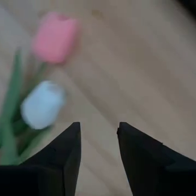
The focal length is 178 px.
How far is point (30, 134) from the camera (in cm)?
18.7
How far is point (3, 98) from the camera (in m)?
0.195
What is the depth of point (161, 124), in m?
0.187
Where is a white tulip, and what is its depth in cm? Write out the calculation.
Pixel: (41, 105)
Endpoints: (27, 124), (60, 86)
Apparent size = √((60 - 27)² + (124 - 86)²) = 50 px
Real size ≈ 5.0 cm
Depth = focal length × real size / apparent size = 178 × 5.0 / 50 = 17.8 cm
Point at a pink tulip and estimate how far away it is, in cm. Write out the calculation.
Pixel: (54, 37)
Endpoints: (47, 61), (63, 15)
Apparent size = √((63 - 47)² + (61 - 15)²) = 49 px
Real size ≈ 5.0 cm
Depth = focal length × real size / apparent size = 178 × 5.0 / 49 = 18.2 cm
